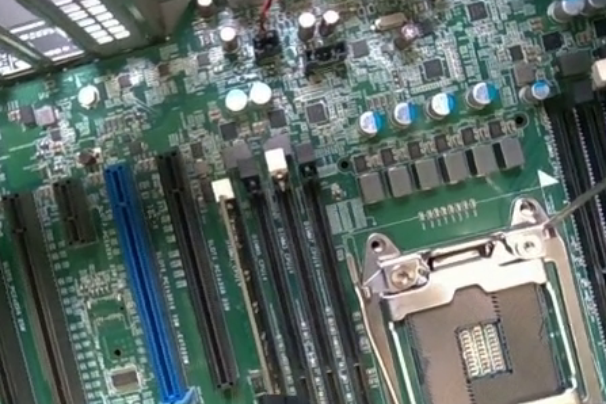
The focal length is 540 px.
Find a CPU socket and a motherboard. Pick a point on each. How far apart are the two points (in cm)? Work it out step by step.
CPU socket: at (477, 327), depth ≈ 19.9 cm
Motherboard: at (221, 217), depth ≈ 20.5 cm
Offset in the image plane ≈ 10.5 cm
Depth offset = 20.5 - 19.9 = 0.6 cm
Straight-line distance = √(offset in the image plane² + depth offset²) = √(10.5² + 0.6²) = 10.5 cm
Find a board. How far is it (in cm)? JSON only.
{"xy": [163, 92], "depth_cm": 20.7}
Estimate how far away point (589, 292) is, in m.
0.197
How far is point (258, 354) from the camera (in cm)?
20.5
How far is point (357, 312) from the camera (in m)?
0.202
